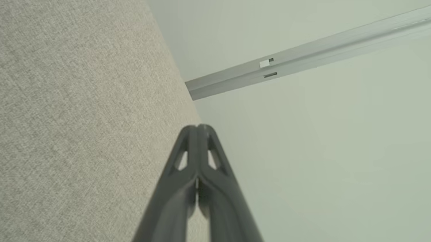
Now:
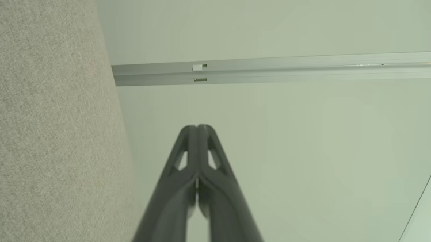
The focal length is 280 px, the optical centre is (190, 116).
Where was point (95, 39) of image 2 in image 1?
[166, 59]
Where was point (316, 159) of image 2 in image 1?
[423, 130]
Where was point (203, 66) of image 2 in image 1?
[270, 61]
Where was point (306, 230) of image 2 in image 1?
[430, 213]
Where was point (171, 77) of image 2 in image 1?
[240, 79]
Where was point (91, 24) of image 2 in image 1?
[160, 47]
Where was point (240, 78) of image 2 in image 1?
[313, 62]
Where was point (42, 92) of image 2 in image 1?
[136, 112]
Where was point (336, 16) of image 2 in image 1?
out of view
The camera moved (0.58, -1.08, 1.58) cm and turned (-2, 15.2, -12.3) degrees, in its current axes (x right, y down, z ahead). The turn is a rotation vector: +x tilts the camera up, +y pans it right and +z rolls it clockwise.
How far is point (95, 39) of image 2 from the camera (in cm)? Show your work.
Same point in image 1: (166, 59)
Lens distortion: small
Corrected for the turn = (166, 59) rotated by (2, -15.2, 12.3) degrees = (103, 33)
Disparity in x = 103 − 95 = 8 px, too small to triangulate
Estimated depth ≈ 35.1 cm
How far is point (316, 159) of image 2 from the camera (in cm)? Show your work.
Same point in image 1: (423, 130)
Lens distortion: too large to triangulate
Estimated depth ≈ 83.8 cm
